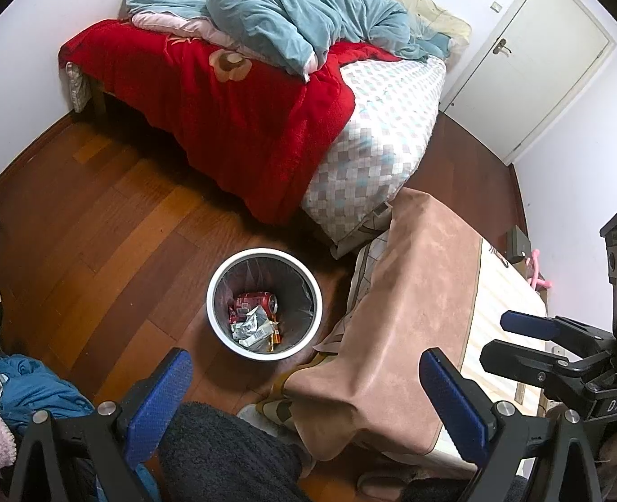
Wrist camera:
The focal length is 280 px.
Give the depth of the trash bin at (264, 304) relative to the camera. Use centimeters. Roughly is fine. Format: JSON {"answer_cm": 70}
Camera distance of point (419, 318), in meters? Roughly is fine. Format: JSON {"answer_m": 0.47}
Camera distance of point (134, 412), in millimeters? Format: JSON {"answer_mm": 64}
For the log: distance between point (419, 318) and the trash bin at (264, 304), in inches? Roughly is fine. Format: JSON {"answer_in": 15}
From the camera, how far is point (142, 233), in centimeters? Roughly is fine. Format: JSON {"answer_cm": 83}
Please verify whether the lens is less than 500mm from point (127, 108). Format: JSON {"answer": false}
